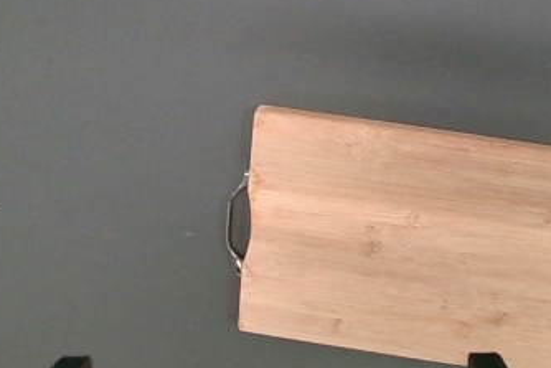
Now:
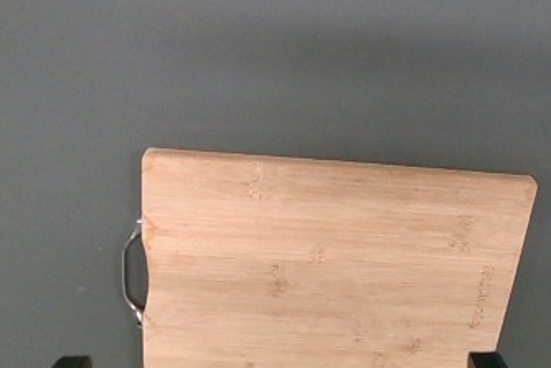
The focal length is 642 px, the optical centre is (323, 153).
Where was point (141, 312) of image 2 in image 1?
[241, 261]
